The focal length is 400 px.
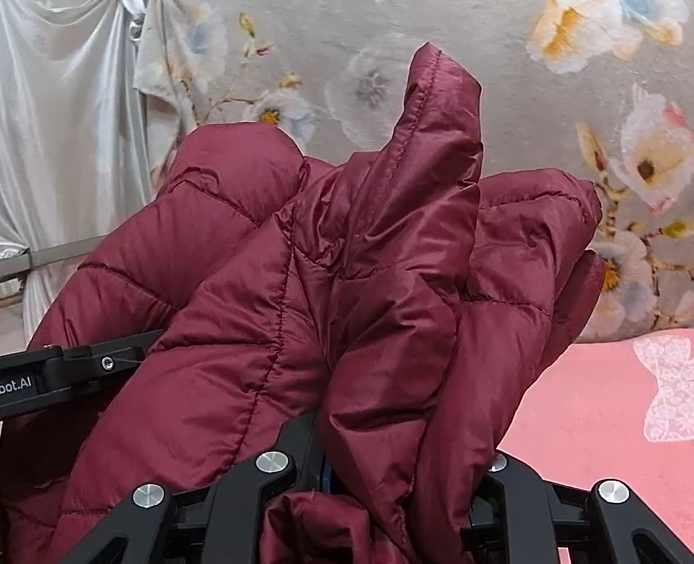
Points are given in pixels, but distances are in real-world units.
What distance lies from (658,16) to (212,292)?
70.2cm

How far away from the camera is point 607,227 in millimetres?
552

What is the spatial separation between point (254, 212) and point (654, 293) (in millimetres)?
685

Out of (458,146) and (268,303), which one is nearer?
(458,146)

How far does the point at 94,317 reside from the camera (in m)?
0.156

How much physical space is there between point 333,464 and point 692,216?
2.276 feet

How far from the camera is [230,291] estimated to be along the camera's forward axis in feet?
0.455

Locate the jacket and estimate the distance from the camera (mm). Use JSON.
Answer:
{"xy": [307, 290], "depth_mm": 138}

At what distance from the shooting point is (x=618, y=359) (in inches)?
22.45

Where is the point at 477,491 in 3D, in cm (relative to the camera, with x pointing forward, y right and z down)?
(7.7, 2.8, 4.6)

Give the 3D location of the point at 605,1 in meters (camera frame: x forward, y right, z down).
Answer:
(0.411, 0.381, -0.430)

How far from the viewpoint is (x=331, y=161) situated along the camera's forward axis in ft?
2.277

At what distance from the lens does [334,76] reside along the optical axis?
0.627 metres

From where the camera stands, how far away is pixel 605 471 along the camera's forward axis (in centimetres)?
37.7

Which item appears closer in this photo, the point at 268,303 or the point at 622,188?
the point at 268,303

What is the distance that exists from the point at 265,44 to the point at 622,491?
2.641ft

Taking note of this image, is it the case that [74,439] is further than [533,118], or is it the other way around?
[533,118]

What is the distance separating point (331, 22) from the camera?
59.2 cm
